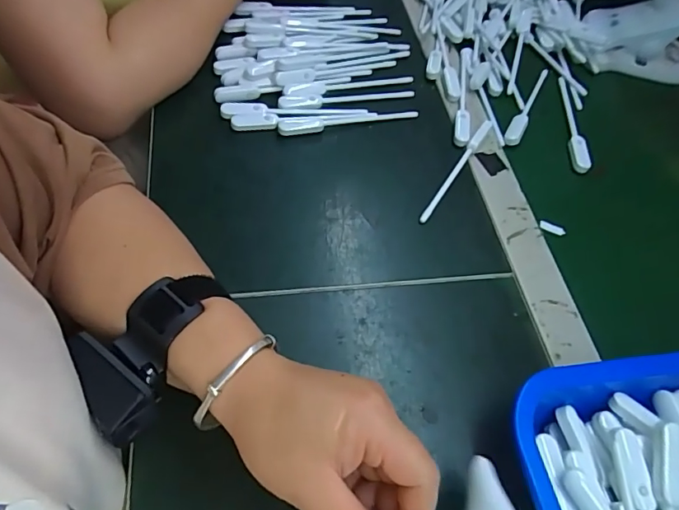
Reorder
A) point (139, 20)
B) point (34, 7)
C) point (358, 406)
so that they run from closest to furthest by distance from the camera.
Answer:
point (358, 406) → point (34, 7) → point (139, 20)

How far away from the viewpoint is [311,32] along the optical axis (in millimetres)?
513

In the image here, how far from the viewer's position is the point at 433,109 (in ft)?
1.636

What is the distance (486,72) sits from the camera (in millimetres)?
525

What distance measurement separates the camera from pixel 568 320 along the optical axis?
1.288ft

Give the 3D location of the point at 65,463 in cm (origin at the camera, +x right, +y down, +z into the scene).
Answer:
(-12.9, 9.8, 22.3)

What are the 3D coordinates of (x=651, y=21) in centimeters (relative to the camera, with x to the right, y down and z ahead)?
(35.3, -26.6, 55.9)

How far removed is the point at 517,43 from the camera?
57.0cm

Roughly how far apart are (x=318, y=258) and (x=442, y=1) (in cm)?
40.0

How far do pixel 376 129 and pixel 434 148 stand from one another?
0.059 meters

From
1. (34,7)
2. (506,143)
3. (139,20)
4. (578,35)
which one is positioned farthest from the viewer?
(578,35)

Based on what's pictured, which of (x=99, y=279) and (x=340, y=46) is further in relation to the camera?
(x=340, y=46)

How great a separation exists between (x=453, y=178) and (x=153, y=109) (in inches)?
11.54

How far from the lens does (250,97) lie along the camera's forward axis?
45.3cm

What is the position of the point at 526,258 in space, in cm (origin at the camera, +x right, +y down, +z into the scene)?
(15.5, 0.2, 41.5)

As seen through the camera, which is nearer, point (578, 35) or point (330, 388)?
point (330, 388)

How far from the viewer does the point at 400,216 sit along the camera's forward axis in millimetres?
417

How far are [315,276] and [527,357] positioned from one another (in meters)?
0.165

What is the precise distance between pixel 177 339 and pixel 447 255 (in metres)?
0.235

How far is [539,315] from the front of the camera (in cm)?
38.8

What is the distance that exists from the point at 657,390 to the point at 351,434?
0.789 feet

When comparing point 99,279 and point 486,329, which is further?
point 486,329

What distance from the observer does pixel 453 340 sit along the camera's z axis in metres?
0.363
